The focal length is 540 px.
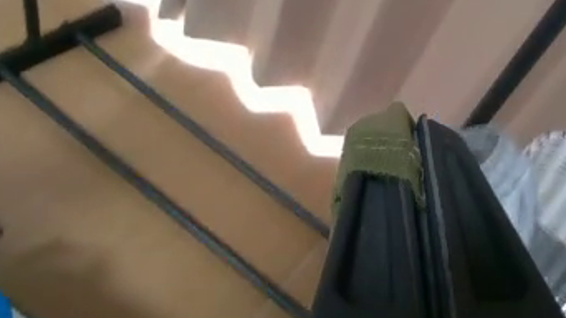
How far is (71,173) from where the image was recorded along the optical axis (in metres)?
0.923

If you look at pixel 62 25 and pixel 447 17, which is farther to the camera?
pixel 62 25

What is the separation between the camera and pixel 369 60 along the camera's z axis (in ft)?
3.240

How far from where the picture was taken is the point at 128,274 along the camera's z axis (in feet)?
2.749

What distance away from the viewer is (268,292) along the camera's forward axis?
0.857 meters

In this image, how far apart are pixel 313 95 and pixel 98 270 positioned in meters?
0.524

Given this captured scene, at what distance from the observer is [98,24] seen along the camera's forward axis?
1096 millimetres

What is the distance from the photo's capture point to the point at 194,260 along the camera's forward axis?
0.869m

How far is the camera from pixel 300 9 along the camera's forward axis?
98.5 cm

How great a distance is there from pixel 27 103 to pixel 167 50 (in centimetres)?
26.6

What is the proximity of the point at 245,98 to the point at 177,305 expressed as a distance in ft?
1.403

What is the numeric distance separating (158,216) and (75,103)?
25.7 cm

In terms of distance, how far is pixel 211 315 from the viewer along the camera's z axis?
826 millimetres

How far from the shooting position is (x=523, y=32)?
794mm

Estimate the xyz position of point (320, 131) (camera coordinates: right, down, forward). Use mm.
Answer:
(77, -54, 1077)

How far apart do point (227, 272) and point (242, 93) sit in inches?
14.75

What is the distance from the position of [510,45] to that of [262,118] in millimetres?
478

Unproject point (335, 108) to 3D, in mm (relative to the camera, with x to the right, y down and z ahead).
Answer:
(108, -101, 1090)

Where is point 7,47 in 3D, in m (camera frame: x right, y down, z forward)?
(-0.475, -0.196, 1.032)
